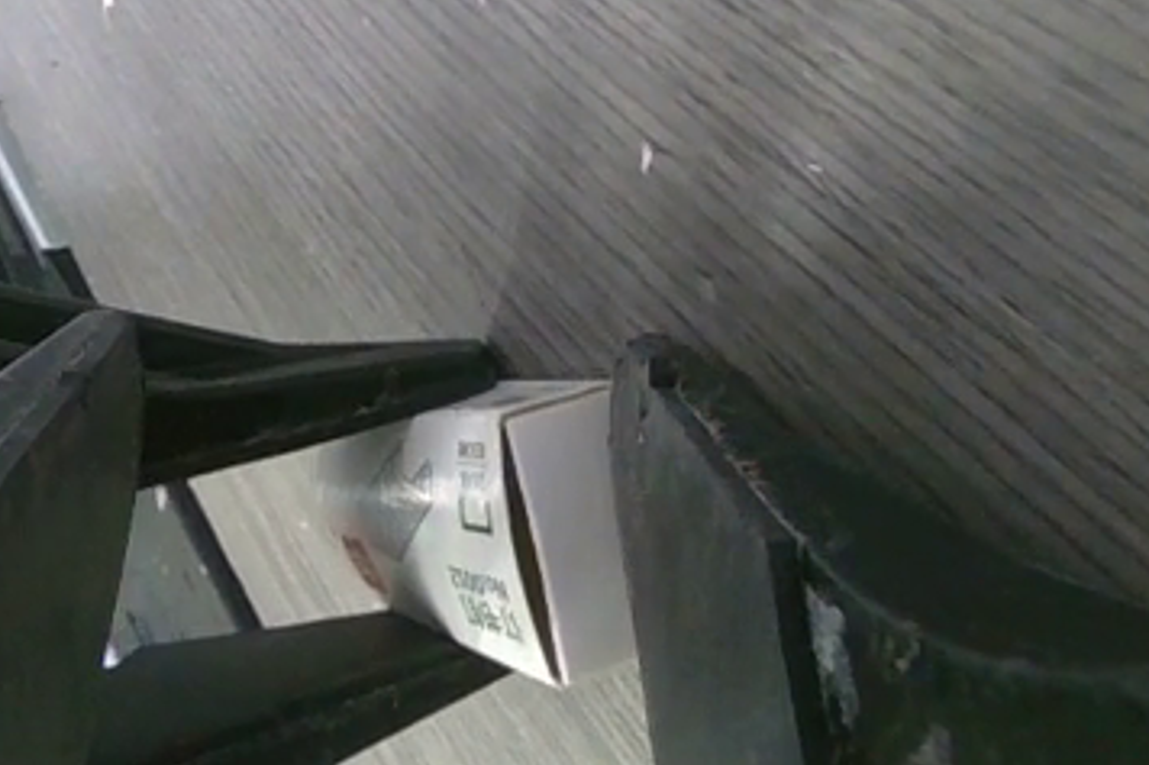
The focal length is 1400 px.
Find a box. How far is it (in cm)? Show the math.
Position in the image: (472, 514)
Edge pixels: (461, 406), (484, 654)
Span in the image = √((484 − 461)² + (654 − 406)²) = 249 px
Real span ≈ 3.0 cm
Distance = focal length × real span / span in the image = 1400 × 3.0 / 249 = 16.9 cm
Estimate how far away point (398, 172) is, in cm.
19.9
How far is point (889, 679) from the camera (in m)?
0.064
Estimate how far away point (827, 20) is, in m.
0.119
